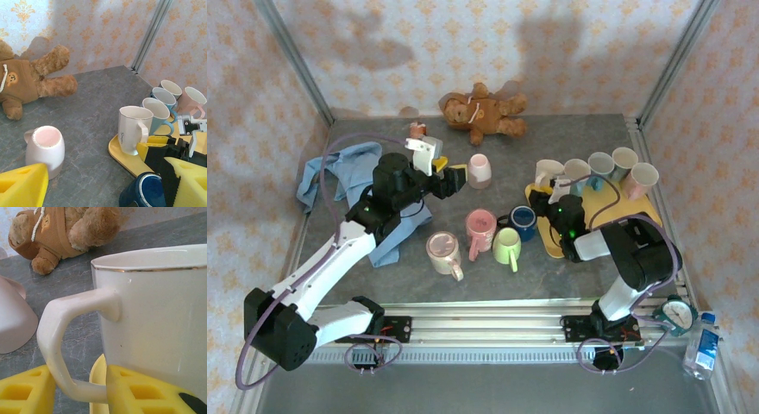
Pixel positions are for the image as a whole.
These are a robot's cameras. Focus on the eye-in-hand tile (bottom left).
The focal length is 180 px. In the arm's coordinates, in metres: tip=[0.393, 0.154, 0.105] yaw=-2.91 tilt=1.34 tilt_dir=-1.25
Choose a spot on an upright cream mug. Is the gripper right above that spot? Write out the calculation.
Upright cream mug: at (163, 320)
Spot straight below the gripper: (82, 373)
Offset right in the picture ~ 0.042 m
Offset up in the picture ~ 0.003 m
Picture right, in the arm's axes = (cos(yaw), sin(yaw)) = (cos(-2.91), sin(-2.91)) = (-0.973, -0.230)
Picture up, in the arm's axes = (-sin(yaw), cos(yaw)) = (0.230, -0.973)
Move = offset right * picture right + offset up * picture up = 0.042 * (-0.973, -0.230) + 0.003 * (0.230, -0.973) = (-0.040, -0.013) m
Target = tip + move = (0.393, 0.154) + (-0.040, -0.013) = (0.353, 0.141) m
Length of the move = sqrt((-0.040)**2 + (-0.013)**2) = 0.042 m
Lined up (within 0.02 m)? 0.042 >= 0.02, so no
